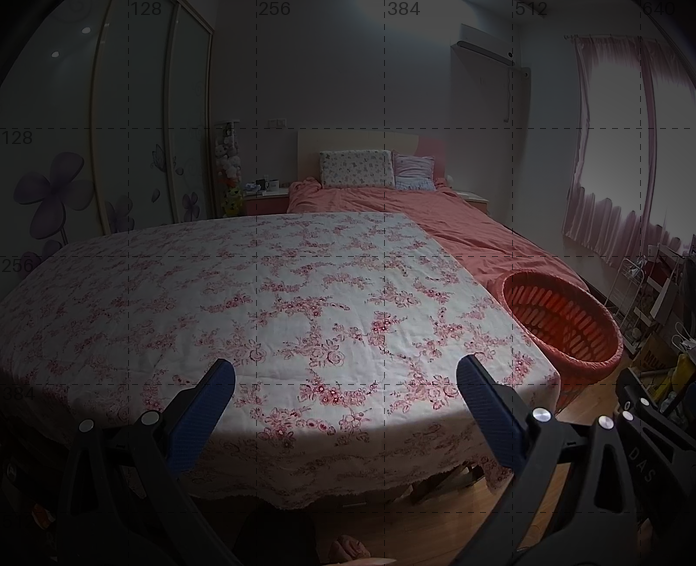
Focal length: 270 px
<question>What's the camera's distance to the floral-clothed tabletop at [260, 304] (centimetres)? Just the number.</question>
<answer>32.4</answer>
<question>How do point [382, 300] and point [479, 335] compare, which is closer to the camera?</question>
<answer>point [479, 335]</answer>
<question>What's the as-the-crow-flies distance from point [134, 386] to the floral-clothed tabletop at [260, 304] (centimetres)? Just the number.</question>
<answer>18.5</answer>
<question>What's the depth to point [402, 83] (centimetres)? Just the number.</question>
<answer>210.7</answer>
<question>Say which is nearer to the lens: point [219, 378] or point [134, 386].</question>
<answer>point [219, 378]</answer>
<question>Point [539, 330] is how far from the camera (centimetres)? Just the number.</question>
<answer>48.5</answer>
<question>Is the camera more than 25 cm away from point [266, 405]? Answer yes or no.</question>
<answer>No</answer>
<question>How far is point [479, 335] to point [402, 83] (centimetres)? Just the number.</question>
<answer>279.4</answer>
